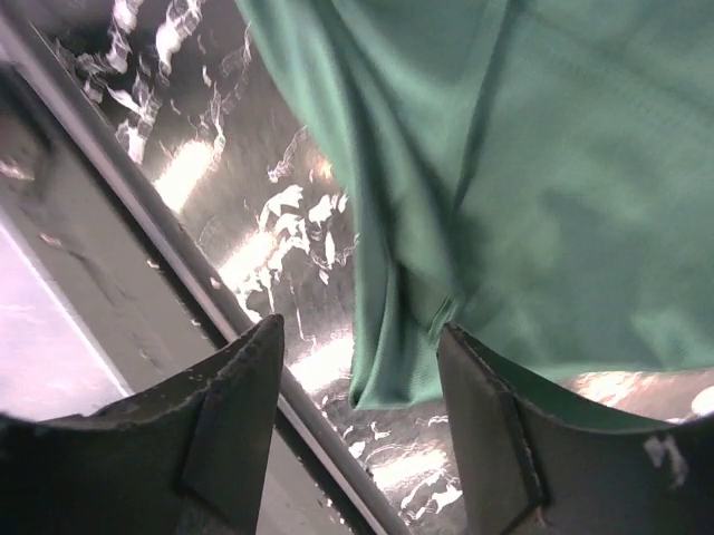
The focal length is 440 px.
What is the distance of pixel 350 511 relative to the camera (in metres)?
0.284

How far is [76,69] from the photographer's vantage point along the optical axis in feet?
0.889

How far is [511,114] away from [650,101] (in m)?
0.045

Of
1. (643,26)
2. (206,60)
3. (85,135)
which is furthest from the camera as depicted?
(85,135)

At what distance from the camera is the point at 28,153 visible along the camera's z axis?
0.317m

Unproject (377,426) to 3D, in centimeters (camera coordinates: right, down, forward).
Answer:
(0.9, 8.8, 24.8)

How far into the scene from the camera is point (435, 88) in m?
0.175

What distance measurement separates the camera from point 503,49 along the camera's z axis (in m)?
0.161

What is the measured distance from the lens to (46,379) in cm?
42.4

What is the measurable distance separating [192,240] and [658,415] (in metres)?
0.257

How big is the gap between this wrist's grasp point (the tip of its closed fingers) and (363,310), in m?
0.053

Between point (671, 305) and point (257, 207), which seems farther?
point (257, 207)

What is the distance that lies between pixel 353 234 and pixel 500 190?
0.073 metres

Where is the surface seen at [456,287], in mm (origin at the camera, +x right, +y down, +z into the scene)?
(42, 7, 195)

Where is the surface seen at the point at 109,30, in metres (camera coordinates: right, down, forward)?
(-0.145, -0.139, 0.248)

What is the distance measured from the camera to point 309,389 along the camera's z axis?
263 millimetres

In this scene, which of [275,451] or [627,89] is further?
[275,451]

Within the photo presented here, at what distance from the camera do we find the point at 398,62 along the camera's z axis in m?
0.178

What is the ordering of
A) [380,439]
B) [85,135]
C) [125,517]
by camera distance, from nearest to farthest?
[125,517]
[380,439]
[85,135]

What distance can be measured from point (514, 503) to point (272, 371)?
0.078 m

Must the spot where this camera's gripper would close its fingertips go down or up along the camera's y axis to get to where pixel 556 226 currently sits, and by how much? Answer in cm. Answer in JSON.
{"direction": "up", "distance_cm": 3.7}

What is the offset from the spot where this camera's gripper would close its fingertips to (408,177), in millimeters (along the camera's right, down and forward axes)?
(22, -60, 40)

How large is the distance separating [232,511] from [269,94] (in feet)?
0.602

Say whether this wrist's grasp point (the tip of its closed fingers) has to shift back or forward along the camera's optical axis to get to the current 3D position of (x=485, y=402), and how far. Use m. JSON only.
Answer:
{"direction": "back", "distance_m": 0.059}

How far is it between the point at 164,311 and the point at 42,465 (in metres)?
0.280

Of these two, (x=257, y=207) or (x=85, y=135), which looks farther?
(x=85, y=135)

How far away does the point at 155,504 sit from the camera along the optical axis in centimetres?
6.3
